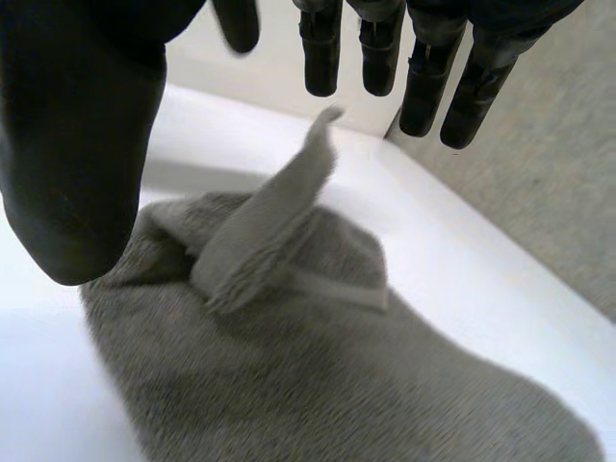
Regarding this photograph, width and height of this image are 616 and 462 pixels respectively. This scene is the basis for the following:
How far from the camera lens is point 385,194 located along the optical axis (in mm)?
598

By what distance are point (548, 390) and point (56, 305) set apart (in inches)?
16.24

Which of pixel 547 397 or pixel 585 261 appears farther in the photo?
pixel 585 261

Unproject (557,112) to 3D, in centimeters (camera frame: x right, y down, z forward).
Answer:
(41.2, -18.9, 61.2)

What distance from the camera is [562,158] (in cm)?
60.1

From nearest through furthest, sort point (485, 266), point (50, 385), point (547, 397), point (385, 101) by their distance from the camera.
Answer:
point (50, 385)
point (547, 397)
point (485, 266)
point (385, 101)

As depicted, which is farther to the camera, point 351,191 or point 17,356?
point 351,191

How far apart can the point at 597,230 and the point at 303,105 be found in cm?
54.4

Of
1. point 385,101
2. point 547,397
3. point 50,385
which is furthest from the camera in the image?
point 385,101

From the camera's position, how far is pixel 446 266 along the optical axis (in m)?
0.480

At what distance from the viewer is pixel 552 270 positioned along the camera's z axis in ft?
1.982

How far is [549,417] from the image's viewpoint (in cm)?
31.6

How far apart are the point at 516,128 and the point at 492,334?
1.412 ft

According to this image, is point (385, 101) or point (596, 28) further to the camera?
point (385, 101)

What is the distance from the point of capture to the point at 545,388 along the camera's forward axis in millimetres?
349

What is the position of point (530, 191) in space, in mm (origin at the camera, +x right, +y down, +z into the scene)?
(384, -63, 640)

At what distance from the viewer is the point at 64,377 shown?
0.209 meters

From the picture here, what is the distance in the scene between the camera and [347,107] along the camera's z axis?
2.671 ft

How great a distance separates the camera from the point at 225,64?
2.149 feet

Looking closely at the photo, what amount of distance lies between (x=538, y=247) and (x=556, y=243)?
0.028m

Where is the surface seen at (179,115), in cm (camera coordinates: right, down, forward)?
(-18.3, -16.4, 55.3)

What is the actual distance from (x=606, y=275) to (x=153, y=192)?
62.3 cm

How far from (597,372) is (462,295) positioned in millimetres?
165
